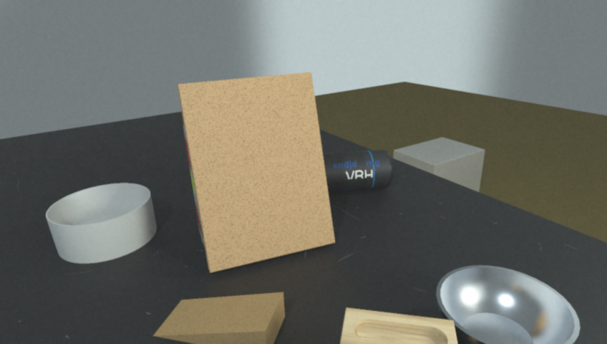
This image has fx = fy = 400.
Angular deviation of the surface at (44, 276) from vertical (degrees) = 90
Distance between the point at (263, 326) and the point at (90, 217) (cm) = 31.4
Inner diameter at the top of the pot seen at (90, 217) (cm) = 10.3
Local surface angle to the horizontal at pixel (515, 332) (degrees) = 0
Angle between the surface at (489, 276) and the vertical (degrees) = 16
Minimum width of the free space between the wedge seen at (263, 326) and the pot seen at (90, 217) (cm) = 11.1
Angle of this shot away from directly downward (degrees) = 68
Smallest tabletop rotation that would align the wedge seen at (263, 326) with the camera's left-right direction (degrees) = 14
